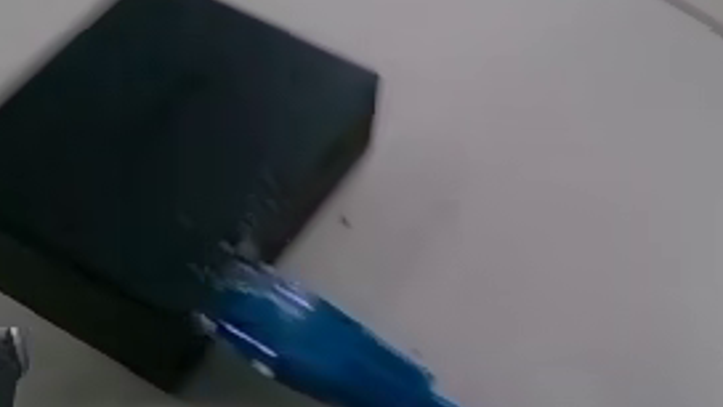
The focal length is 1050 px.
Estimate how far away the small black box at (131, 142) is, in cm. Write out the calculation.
Real size ≈ 4.6 cm
Opposite edges: (40, 70), (276, 256)
Size in the image = √((276 − 40)² + (256 − 70)²) = 300 px
Distance from the camera = focal length × real size / size in the image = 1050 × 4.6 / 300 = 16.1 cm
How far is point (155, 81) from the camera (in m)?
0.160
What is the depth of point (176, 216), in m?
0.145
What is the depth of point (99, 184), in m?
0.147
